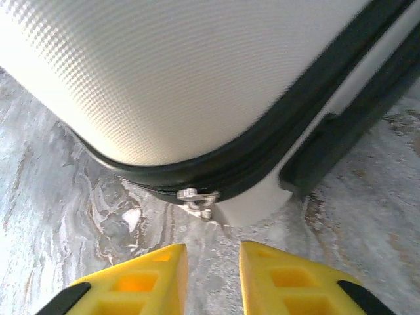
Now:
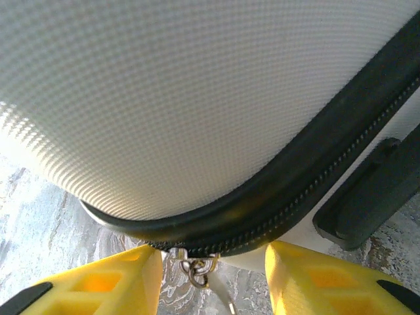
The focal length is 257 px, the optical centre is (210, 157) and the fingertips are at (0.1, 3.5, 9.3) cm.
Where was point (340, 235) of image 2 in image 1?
[297, 182]
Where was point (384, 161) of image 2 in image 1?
[327, 129]
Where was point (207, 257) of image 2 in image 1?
[210, 194]
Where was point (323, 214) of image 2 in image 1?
[287, 169]
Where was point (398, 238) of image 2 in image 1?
[327, 192]
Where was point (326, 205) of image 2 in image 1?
[289, 162]
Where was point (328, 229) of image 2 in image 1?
[288, 179]
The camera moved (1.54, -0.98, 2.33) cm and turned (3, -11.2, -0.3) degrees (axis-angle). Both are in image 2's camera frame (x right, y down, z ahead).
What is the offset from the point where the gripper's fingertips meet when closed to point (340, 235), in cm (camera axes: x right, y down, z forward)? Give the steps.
Same point in image 1: (297, 182)
Lens distortion: small
Without the rotation = (297, 182) rotated by (-3, 11.2, 0.3) degrees = (358, 199)
Shift in y = 199 - 235 = -36 px
Pixels from centre = 199 - 157 = 42 px
Depth = (focal length * move down - pixels from centre * move ahead) / shift = (257 * (-0.98) - 42 * 2.33) / (-36) = (-251.86 - 97.86) / (-36) = -349.72 / (-36) = 9.7 cm
Right of the camera = (x - centre x) * depth / focal length = (340 - 210) * 9.7 / 257 = 4.9 cm
Down from the camera = (y - centre y) * depth / focal length = (235 - 157) * 9.7 / 257 = 2.9 cm
Offset = (right, down, depth) - fingertips = (4.9, 2.9, 9.7) - (0.1, 3.5, 9.3) = (4.8, -0.6, 0.4) cm
Between the fingers? maybe
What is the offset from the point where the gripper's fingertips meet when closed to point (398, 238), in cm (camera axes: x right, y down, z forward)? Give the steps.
Same point in image 1: (327, 192)
Lens distortion: small
Without the rotation = (327, 192) rotated by (-3, 11.2, 0.3) degrees = (396, 212)
Shift in y = 212 - 238 = -26 px
Pixels from centre = 212 - 157 = 55 px
Depth = (focal length * move down - pixels from centre * move ahead) / shift = (257 * (-0.98) - 55 * 2.33) / (-26) = (-251.86 - 128.15) / (-26) = -380.01 / (-26) = 14.6 cm
Right of the camera: about 10.8 cm
Down from the camera: about 4.7 cm
Offset = (right, down, depth) - fingertips = (10.8, 4.7, 14.6) - (0.1, 3.5, 9.3) = (10.7, 1.2, 5.3) cm
Between the fingers? no
